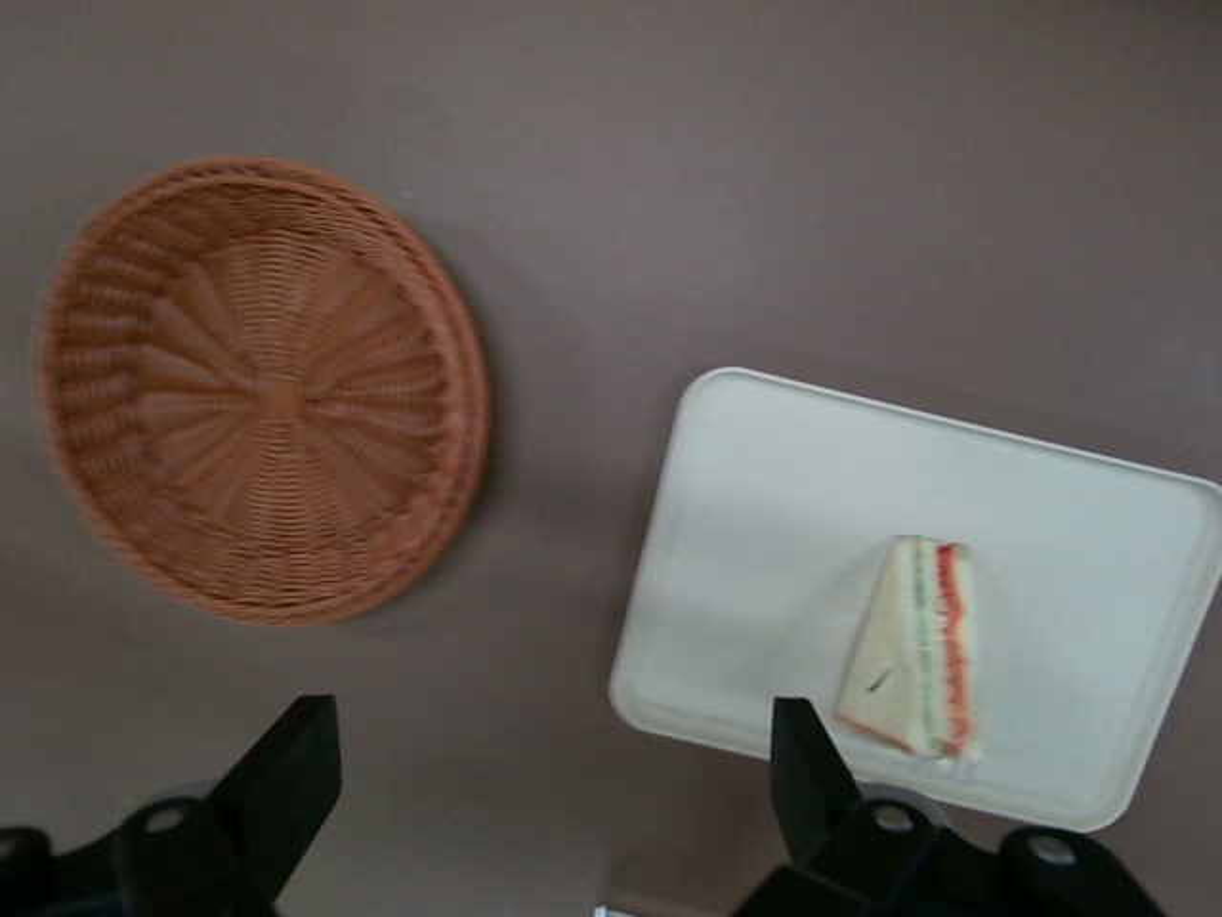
Q: The sandwich seen at (921, 644), length end to end?
A: 5.5 inches.
Q: Range to the sandwich seen at (921, 644)?
A: 18.0 inches.
Q: The sandwich seen at (921, 644) width?
A: 3.4 inches.
